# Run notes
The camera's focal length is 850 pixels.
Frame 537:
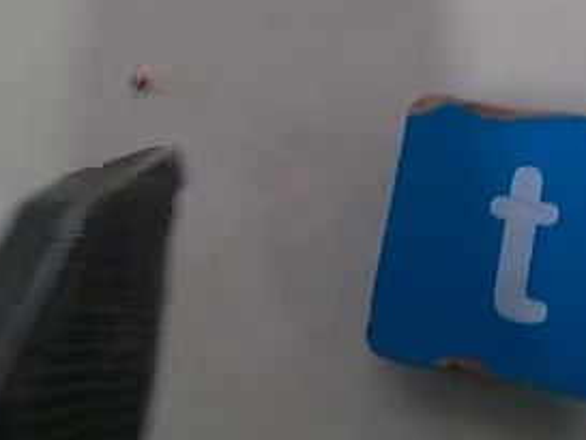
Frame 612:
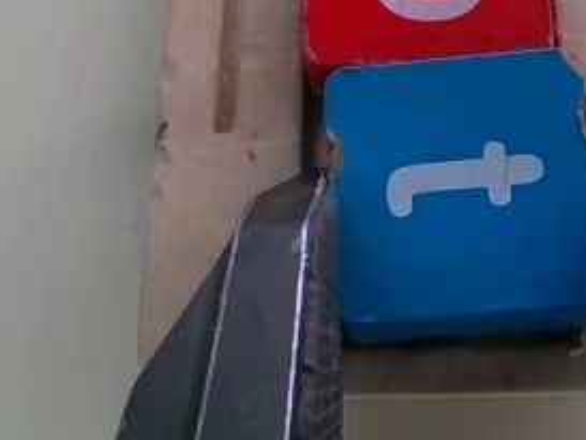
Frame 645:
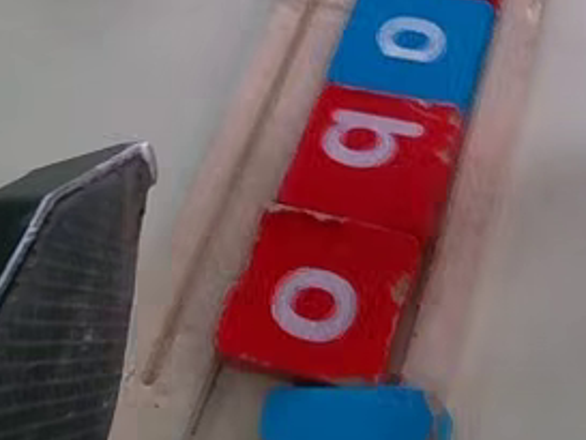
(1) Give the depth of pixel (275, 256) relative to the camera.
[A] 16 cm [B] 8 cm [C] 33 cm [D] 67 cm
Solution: A
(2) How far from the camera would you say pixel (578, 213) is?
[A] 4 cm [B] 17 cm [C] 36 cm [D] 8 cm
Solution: B
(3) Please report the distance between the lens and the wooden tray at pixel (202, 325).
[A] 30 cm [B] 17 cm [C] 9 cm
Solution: B
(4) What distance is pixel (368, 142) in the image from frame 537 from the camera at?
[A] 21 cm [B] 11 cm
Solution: B
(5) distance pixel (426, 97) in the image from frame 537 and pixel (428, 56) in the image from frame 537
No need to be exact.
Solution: 1 cm
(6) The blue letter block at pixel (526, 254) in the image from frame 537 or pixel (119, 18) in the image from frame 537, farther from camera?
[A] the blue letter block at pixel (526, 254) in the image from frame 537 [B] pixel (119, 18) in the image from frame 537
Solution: B
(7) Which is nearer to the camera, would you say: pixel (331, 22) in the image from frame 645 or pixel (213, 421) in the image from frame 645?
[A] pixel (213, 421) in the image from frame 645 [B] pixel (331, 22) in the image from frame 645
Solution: A
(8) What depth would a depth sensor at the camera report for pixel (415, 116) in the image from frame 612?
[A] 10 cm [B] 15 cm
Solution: A
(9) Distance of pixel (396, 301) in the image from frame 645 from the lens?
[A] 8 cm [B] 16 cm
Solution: B
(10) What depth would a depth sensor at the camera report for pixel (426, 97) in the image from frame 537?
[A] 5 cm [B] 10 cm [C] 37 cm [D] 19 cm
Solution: B
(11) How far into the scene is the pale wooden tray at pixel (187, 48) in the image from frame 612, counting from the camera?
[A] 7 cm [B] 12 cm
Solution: B
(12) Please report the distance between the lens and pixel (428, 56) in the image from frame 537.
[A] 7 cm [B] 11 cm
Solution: B
